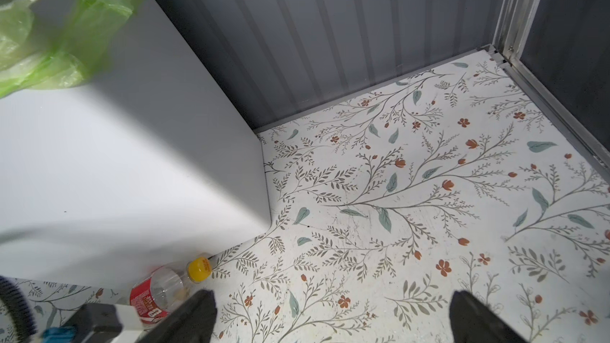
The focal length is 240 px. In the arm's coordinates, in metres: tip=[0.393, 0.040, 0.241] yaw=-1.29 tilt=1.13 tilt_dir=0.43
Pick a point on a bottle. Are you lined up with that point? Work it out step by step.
Bottle: at (162, 292)
Where the gripper would land if lowered straight down: (389, 337)
Offset right in the picture ~ -0.293 m
Offset up in the picture ~ 0.051 m
Picture right, in the arm's axes = (cos(yaw), sin(yaw)) = (cos(-1.29), sin(-1.29)) = (0.277, -0.961)
Picture up, in the arm's axes = (-sin(yaw), cos(yaw)) = (0.961, 0.277)
Move = offset right * picture right + offset up * picture up = -0.293 * (0.277, -0.961) + 0.051 * (0.961, 0.277) = (-0.032, 0.296) m
Goal = tip + move = (0.393, 0.040) + (-0.032, 0.296) = (0.361, 0.336) m
Length of the move = sqrt((-0.032)**2 + 0.296**2) = 0.298 m
Lined up (within 0.02 m)? 0.298 >= 0.02, so no
